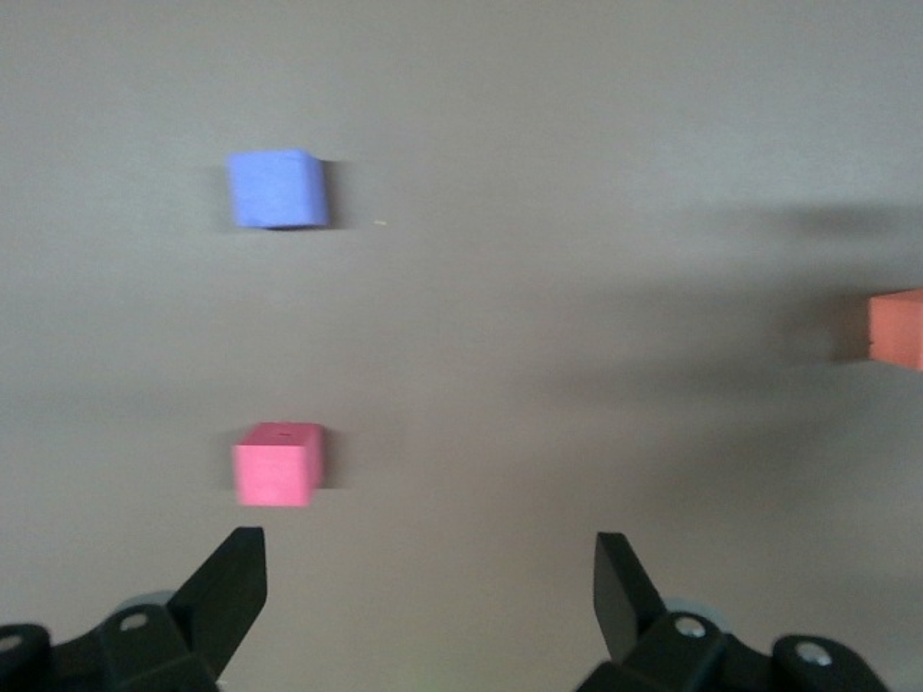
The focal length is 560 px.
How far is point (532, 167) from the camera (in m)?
0.51
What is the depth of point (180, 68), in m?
0.49
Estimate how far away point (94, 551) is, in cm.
57.7
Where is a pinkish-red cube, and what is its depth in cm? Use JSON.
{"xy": [279, 464], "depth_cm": 50.2}
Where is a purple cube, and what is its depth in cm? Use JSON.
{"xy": [279, 191], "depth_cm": 45.5}
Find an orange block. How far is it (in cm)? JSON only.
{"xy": [896, 327], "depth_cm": 52.1}
